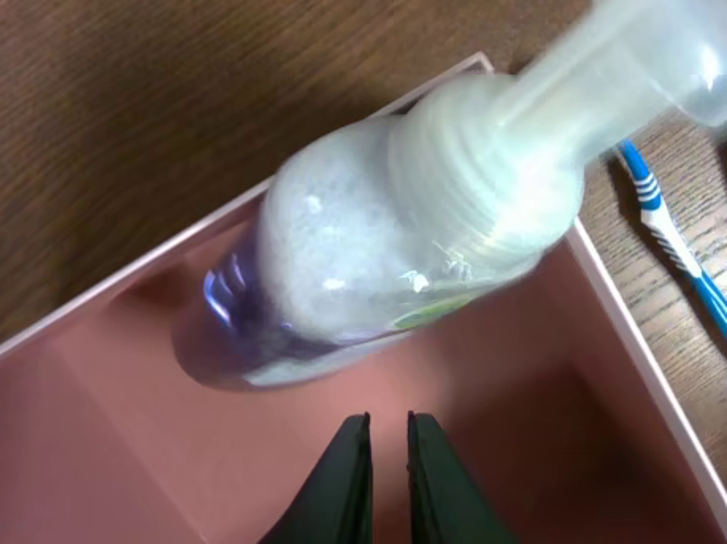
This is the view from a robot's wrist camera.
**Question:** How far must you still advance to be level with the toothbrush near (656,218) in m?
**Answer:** Approximately 0.135 m

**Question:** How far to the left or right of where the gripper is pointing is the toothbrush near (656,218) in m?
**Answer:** Right: 0.113 m

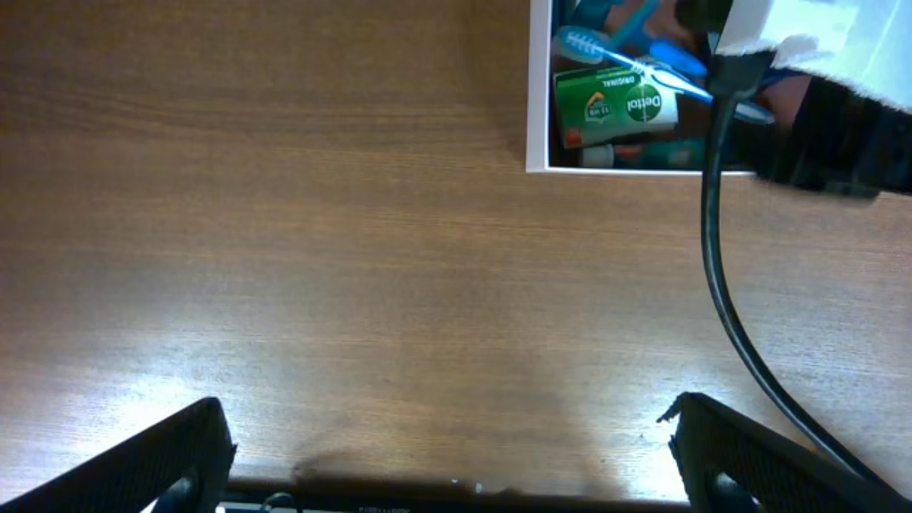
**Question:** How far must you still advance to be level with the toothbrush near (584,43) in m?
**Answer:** Approximately 0.301 m

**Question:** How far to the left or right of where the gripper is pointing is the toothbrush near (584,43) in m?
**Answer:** Right: 0.094 m

